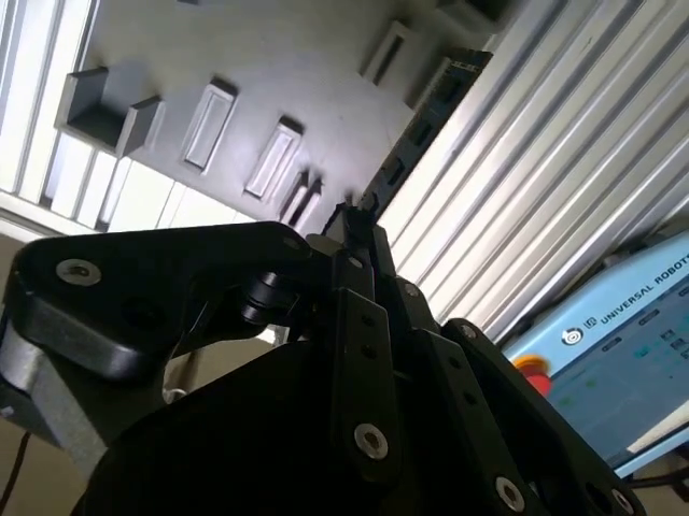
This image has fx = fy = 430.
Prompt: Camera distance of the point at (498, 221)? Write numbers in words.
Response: thirty-three centimetres

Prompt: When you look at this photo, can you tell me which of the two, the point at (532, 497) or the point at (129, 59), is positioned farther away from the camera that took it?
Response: the point at (129, 59)

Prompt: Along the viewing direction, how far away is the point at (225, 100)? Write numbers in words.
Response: twenty-six centimetres

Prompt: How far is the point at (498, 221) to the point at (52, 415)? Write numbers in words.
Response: thirty-one centimetres

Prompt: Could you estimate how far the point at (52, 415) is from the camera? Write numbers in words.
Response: seven centimetres

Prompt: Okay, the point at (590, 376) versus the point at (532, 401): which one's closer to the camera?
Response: the point at (532, 401)

